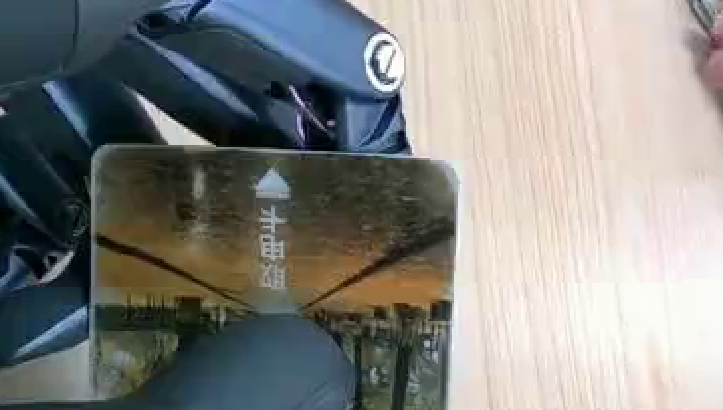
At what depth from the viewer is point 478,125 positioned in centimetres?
27.6

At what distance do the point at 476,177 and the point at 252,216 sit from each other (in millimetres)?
156

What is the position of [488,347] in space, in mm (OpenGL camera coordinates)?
(37, -42, -249)

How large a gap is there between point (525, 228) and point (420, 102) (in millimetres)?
54

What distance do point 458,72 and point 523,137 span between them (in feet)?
0.110

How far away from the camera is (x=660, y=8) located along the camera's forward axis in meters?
0.377

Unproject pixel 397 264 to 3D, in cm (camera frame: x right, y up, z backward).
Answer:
(0.5, -0.8, -12.1)

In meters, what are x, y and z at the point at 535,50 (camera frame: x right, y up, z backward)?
(0.063, 0.055, -0.309)

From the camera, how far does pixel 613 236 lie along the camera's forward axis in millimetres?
305

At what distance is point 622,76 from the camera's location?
34.1cm

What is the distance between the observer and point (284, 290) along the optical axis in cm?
12.1

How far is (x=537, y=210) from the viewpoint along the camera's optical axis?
28.2cm

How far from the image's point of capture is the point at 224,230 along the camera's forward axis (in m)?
0.120

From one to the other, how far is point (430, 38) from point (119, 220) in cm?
17.2

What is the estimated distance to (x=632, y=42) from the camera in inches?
13.92

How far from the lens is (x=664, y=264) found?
321 millimetres
